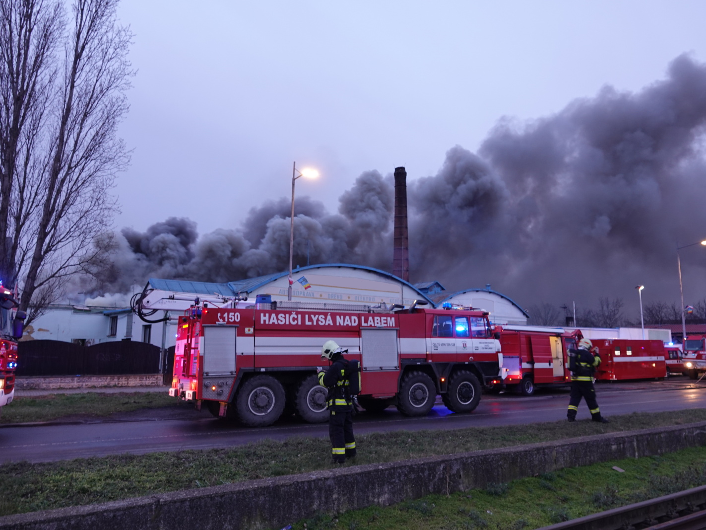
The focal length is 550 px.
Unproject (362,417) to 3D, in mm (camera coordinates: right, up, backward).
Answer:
(241, -3668, -13084)

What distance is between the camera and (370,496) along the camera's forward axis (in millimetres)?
5345

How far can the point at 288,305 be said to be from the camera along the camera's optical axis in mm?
12055

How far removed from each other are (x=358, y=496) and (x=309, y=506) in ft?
1.74

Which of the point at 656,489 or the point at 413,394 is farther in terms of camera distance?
the point at 413,394

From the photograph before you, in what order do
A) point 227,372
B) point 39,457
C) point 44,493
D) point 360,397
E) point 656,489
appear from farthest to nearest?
point 360,397 > point 227,372 > point 39,457 > point 656,489 > point 44,493

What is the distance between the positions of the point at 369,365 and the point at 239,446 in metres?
5.21

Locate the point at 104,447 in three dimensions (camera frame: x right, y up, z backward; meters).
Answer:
(-3.93, -2.90, -8.77)

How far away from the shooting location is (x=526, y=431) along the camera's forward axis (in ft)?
29.8

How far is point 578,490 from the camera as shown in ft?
21.3

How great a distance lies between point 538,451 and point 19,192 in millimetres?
13454

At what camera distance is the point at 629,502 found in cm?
601

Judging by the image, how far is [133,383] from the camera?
2132 centimetres

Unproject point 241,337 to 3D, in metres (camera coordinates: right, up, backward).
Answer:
(-2.29, -1.49, -11.26)

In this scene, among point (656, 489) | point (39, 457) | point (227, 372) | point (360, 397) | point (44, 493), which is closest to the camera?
point (44, 493)

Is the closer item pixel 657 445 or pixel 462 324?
pixel 657 445

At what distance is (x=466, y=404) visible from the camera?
13.6 m

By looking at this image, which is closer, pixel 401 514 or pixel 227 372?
pixel 401 514

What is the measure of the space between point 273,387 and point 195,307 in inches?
94.9

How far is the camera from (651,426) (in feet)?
30.4

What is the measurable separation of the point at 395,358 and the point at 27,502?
8.76m

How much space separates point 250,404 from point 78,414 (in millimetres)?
4872

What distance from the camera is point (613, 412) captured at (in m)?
13.4
